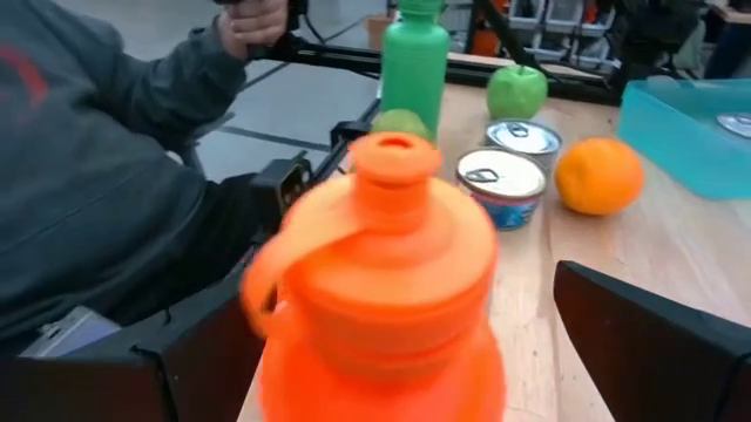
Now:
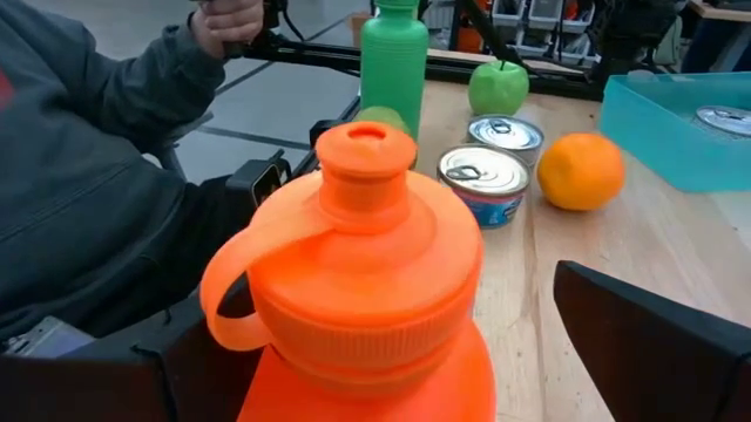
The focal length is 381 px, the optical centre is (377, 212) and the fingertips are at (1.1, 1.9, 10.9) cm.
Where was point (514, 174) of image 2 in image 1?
[532, 177]
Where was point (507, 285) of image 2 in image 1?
[523, 286]
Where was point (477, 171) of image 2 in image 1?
[494, 174]
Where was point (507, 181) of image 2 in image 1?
[525, 184]
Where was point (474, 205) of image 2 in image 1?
[492, 207]
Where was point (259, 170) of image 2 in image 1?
[285, 169]
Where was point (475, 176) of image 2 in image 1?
[493, 179]
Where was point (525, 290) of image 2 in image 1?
[541, 291]
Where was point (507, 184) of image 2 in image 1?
[525, 187]
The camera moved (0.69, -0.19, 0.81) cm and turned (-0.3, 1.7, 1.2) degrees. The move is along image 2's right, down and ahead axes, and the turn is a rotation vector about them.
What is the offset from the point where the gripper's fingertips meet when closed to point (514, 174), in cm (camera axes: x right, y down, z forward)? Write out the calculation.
Same point in image 1: (532, 177)
Lens distortion: small
Without the rotation = (532, 177) rotated by (0.3, -1.7, -1.2) degrees = (518, 172)
Disparity in x = 518 - 514 = 4 px, too small to triangulate
Depth ≈ 34.7 cm
Right of the camera = (x - centre x) · depth / focal length = (514 - 377) · 34.7 / 381 = 12.5 cm
Down from the camera = (y - centre y) · depth / focal length = (174 - 212) · 34.7 / 381 = -3.5 cm
Offset = (right, down, depth) - fingertips = (12.5, -3.5, 34.7) - (1.1, 1.9, 10.9) = (11.4, -5.4, 23.8) cm
Between the fingers? no
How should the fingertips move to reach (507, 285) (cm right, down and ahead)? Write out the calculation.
Same point in image 1: (523, 286)
Lens distortion: small
Without the rotation = (523, 286) rotated by (0.3, -1.7, -1.2) degrees = (512, 280)
Disparity in x = 512 - 507 = 5 px, too small to triangulate
Depth ≈ 29.6 cm
Right of the camera = (x - centre x) · depth / focal length = (507 - 377) · 29.6 / 381 = 10.1 cm
Down from the camera = (y - centre y) · depth / focal length = (285 - 212) · 29.6 / 381 = 5.7 cm
Offset = (right, down, depth) - fingertips = (10.1, 5.7, 29.6) - (1.1, 1.9, 10.9) = (9.0, 3.8, 18.7) cm
Between the fingers? no
